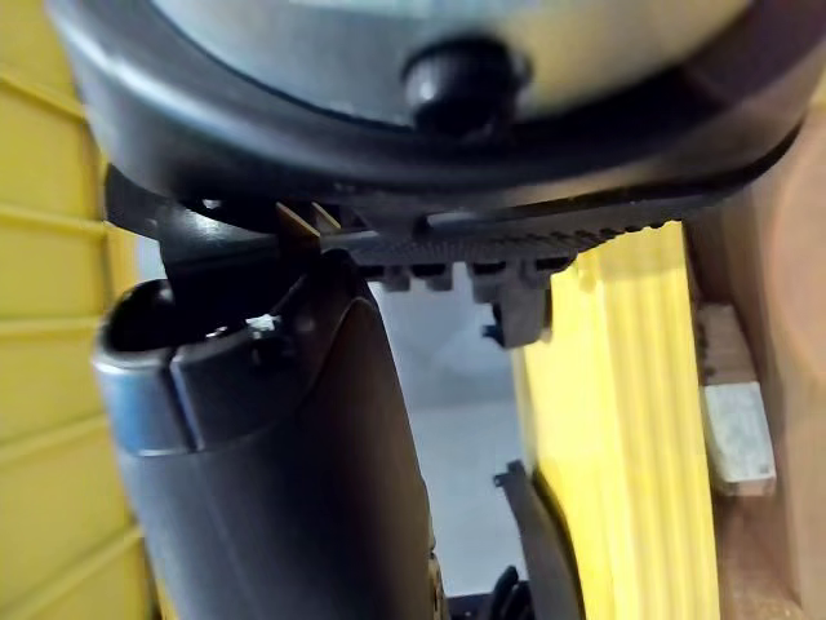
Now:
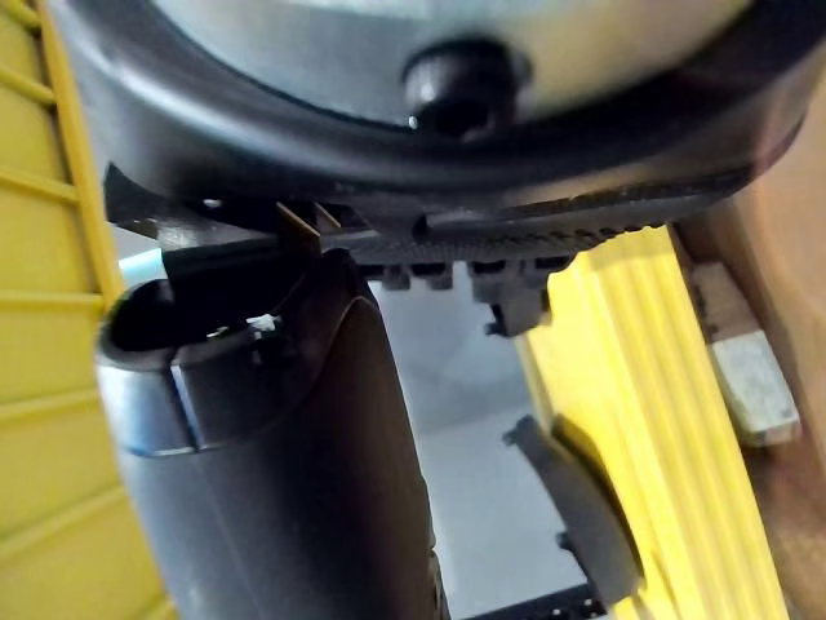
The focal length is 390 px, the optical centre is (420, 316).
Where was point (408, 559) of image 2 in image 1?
on the gripper
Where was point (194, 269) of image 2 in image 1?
on the gripper
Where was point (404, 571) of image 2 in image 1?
on the gripper
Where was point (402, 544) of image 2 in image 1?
on the gripper
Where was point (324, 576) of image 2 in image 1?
on the gripper
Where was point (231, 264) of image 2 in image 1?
on the gripper
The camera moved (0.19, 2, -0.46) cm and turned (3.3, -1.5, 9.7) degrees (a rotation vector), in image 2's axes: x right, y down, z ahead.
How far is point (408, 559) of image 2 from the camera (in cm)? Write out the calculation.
In image 1: it moves with the camera, so can't triangulate
Estimated depth ≈ 7.6 cm
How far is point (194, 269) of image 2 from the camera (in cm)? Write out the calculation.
In image 1: it moves with the camera, so can't triangulate
Estimated depth ≈ 7.0 cm
